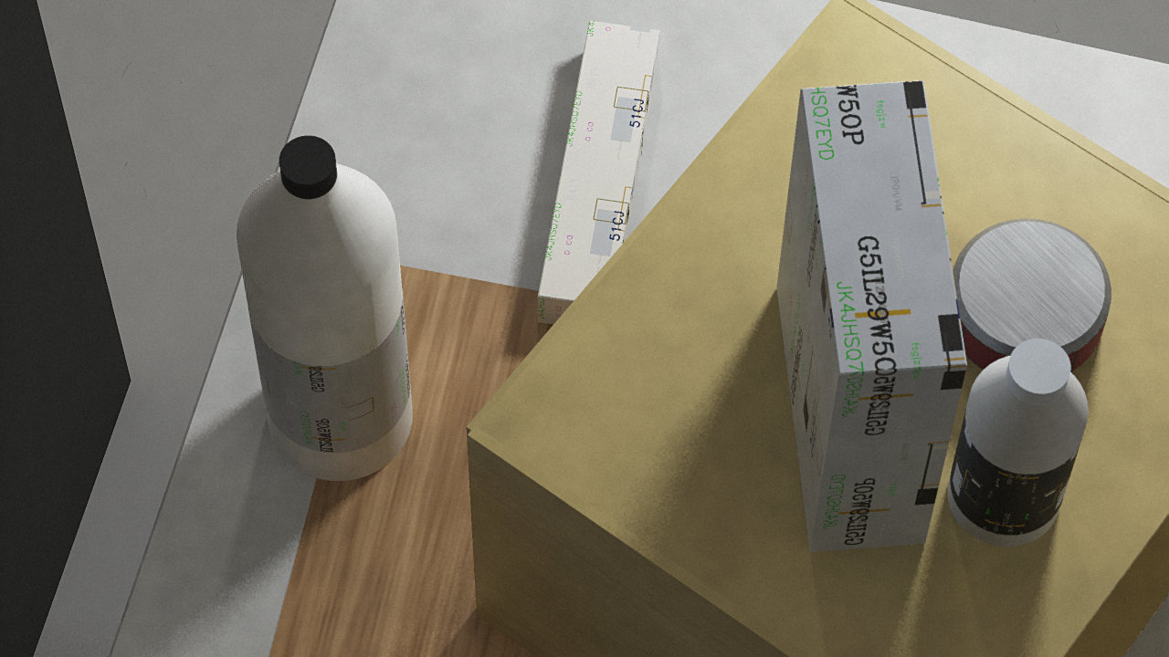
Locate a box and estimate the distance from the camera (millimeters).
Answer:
(868, 315), 1621 millimeters

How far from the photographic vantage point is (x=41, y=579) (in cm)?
295.1

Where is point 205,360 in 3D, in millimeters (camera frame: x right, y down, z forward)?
(-342, 29, 3115)

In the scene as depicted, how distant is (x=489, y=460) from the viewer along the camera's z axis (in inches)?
72.03

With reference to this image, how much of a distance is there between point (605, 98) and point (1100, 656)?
465 millimetres

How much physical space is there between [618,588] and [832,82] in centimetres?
31.0

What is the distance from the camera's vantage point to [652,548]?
1792mm

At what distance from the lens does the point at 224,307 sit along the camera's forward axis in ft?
10.30

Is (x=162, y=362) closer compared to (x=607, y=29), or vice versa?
(x=607, y=29)

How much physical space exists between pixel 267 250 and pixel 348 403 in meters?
0.15

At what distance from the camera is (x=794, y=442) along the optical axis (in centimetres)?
182.1

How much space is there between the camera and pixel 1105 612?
2038mm

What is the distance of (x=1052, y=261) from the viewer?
1.83 m

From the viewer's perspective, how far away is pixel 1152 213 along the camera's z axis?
188.5 cm

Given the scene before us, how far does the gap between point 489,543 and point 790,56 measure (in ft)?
1.05

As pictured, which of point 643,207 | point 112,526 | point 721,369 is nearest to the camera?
point 721,369

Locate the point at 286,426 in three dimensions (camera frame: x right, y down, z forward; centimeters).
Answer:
(-17.6, 5.8, 203.6)

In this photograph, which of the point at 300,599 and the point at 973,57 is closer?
the point at 300,599
